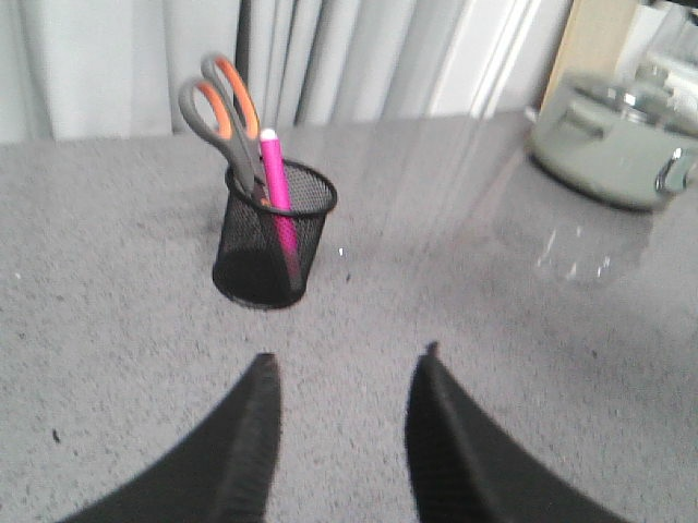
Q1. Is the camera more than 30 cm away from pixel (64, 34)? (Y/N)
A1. Y.

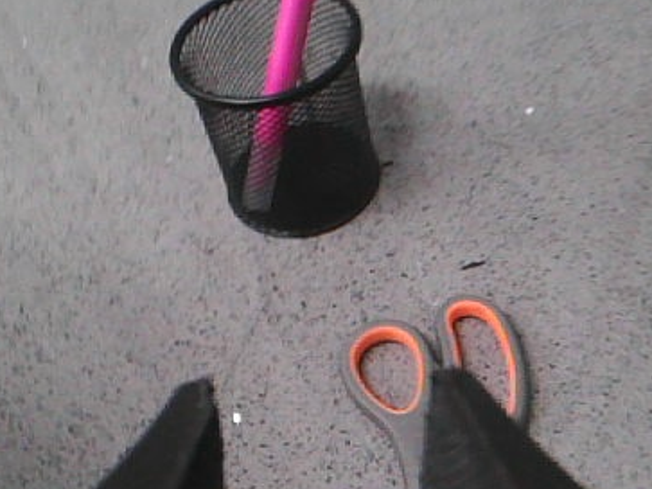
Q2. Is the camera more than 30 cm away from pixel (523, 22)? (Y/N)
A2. Y.

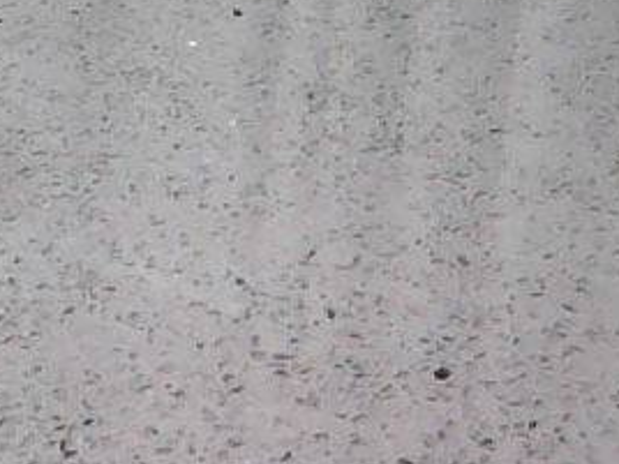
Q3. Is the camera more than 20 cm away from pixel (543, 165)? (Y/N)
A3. Y.

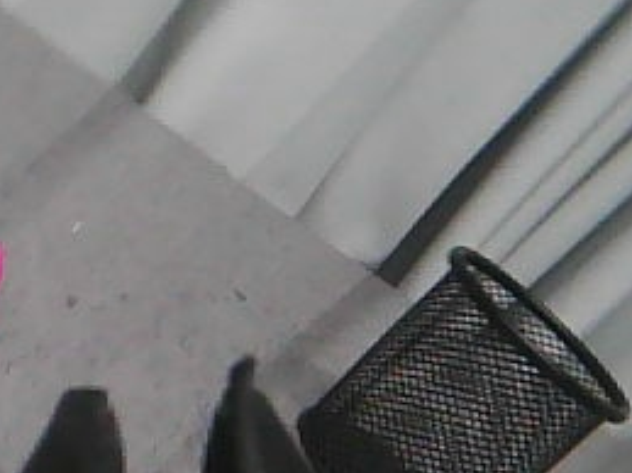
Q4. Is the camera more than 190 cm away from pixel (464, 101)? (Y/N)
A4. N.

